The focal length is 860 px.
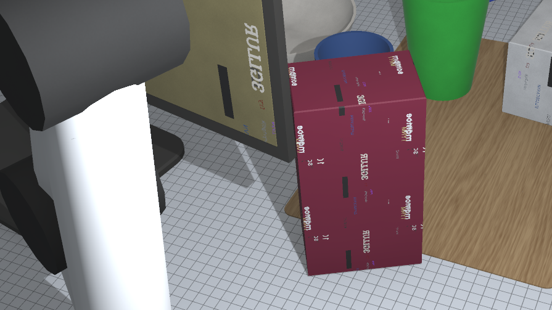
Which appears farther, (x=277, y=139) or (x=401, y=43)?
(x=401, y=43)

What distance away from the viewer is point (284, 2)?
38.76 inches

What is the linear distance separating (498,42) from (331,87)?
1.247ft

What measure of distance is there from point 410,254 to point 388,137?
0.12 metres

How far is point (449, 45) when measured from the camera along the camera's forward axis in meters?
0.79

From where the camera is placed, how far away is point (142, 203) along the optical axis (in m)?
0.39

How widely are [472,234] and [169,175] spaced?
27.5 cm

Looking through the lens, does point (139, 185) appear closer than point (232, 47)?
Yes

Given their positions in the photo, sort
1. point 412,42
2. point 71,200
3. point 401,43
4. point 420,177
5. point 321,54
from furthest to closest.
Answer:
point 401,43 → point 412,42 → point 321,54 → point 420,177 → point 71,200

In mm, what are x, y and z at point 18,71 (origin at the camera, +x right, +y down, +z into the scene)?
(-99, -32, 332)

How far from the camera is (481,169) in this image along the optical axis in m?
0.76

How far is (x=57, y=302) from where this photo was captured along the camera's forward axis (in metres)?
0.68

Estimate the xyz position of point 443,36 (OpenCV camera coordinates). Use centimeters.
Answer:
(15.2, -10.8, 78.6)

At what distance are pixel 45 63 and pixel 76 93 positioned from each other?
2.0cm

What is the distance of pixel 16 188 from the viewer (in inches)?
17.23

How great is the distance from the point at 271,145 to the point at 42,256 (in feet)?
0.60

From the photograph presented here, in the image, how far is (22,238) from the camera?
74.0cm

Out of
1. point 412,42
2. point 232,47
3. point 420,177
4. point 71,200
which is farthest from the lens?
point 412,42

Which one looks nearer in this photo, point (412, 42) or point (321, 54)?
point (321, 54)

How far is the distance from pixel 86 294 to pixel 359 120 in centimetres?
24.2

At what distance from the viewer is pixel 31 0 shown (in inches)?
12.62

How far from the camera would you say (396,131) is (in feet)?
1.94

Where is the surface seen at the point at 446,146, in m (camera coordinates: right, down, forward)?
(0.155, -0.008, 0.786)
